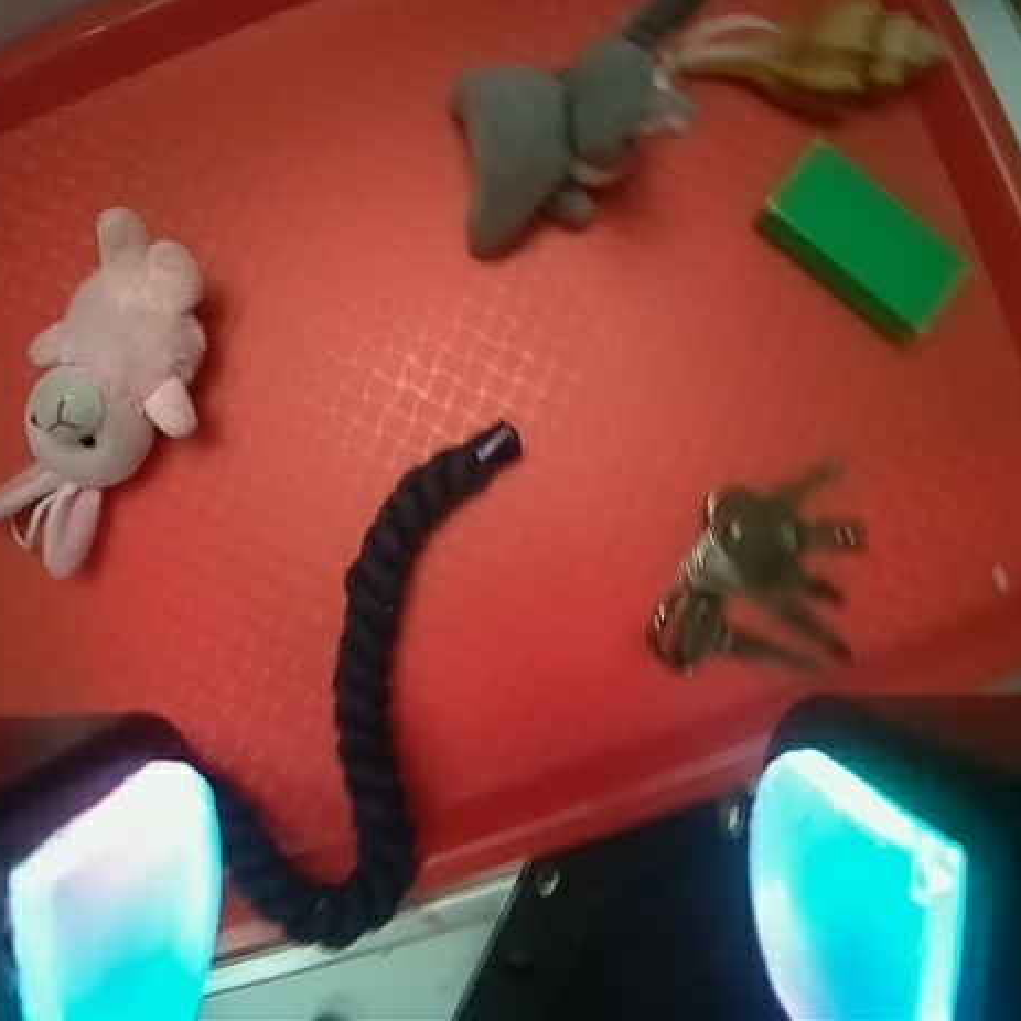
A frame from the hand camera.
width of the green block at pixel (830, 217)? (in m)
0.034 meters

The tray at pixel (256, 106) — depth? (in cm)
24.3 centimeters

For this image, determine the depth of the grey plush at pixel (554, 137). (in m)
0.207 meters

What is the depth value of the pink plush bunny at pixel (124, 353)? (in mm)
212 millimeters

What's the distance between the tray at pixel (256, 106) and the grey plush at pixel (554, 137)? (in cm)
10.7 centimeters

